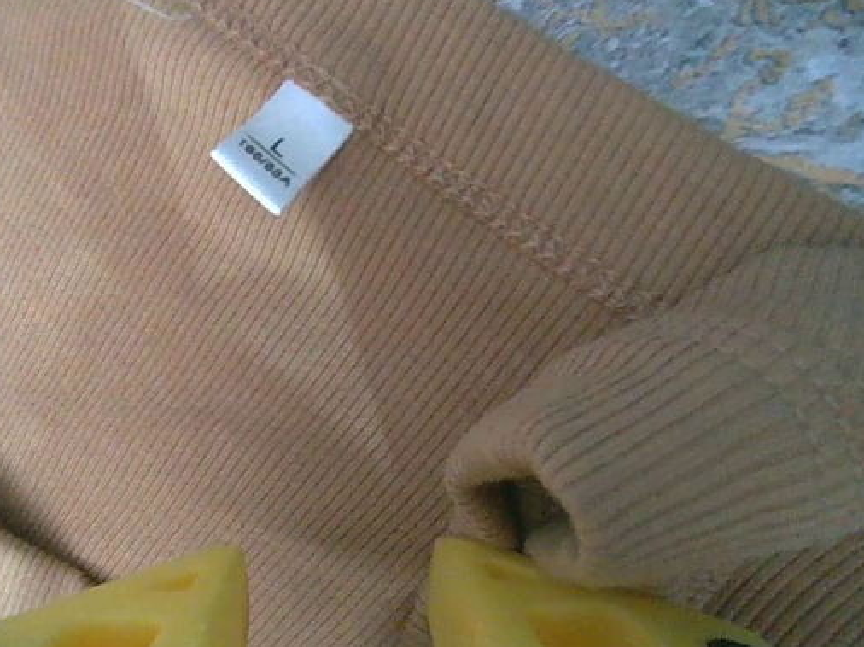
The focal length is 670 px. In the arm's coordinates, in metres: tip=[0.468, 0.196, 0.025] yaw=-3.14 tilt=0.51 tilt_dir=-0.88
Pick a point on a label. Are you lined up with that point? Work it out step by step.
Label: at (280, 144)
Going straight down, the gripper lands at: (357, 558)
Error right in the image ≈ -0.006 m
Error up in the image ≈ 0.059 m
Image right, in the arm's axes = (cos(yaw), sin(yaw)) = (cos(-3.14), sin(-3.14)) = (-1.000, -0.002)
Image up, in the arm's axes = (-sin(yaw), cos(yaw)) = (0.002, -1.000)
Move = error right · image right + error up · image up = -0.006 · (-1.000, -0.002) + 0.059 · (0.002, -1.000) = (0.006, -0.059) m
Goal = tip + move = (0.468, 0.196) + (0.006, -0.059) = (0.474, 0.137) m
Distance to move = √(0.006² + (-0.059)²) = 0.059 m
Lined up (within 0.02 m)? 0.059 ≥ 0.02, so no
